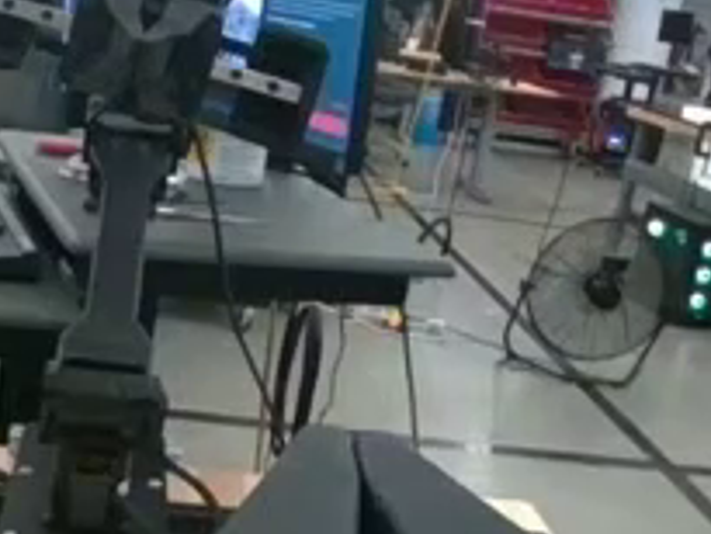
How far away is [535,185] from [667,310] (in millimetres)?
1298

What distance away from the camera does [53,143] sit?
1.474 meters

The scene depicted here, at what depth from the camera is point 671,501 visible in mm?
3360

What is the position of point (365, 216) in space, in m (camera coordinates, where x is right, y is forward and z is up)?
(0.010, 1.473, 0.065)

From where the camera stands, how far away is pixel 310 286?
1255mm

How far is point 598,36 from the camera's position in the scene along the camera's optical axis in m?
5.427

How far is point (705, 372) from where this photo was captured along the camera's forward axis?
15.003 feet

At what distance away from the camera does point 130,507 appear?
819 mm

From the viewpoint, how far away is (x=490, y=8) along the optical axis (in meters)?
5.380

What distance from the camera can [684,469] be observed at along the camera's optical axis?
3.589 meters

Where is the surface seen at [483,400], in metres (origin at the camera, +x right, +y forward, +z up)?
(0.422, 3.859, -0.449)

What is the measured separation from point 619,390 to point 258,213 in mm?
3078

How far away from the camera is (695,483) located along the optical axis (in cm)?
351.6

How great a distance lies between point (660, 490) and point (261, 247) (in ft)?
8.191

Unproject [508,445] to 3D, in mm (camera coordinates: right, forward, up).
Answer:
(457, 3502, -545)
